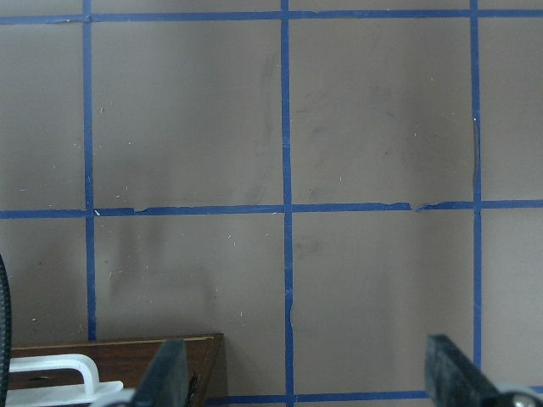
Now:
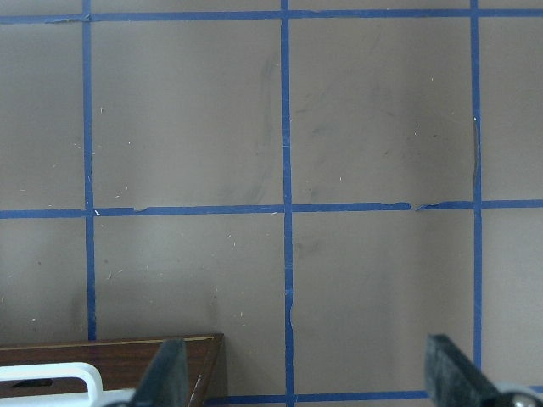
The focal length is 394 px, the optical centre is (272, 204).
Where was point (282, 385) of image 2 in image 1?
[282, 385]
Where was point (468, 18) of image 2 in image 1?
[468, 18]
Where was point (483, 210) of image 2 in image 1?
[483, 210]
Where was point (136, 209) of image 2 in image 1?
[136, 210]
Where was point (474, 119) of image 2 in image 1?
[474, 119]
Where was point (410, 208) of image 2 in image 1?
[410, 208]
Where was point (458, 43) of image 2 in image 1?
[458, 44]
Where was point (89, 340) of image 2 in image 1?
[89, 340]
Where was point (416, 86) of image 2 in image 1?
[415, 86]
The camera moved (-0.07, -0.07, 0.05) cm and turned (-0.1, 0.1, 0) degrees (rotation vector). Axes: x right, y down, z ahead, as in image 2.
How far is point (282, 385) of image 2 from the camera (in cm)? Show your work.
Match in image 1: (282, 385)
Lens distortion: small
With the camera's turn undone = (282, 385) rotated by (0.1, -0.1, 0) degrees = (281, 384)
Shift in x = 281 - 282 = -1 px, too small to triangulate
Depth ≈ 49.3 cm
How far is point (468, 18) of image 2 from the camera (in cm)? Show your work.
Match in image 1: (468, 18)
Lens distortion: small
With the camera's turn undone = (468, 18) rotated by (0.1, -0.1, 0) degrees = (467, 17)
Shift in x = 467 - 468 = -1 px, too small to triangulate
Depth ≈ 48.8 cm
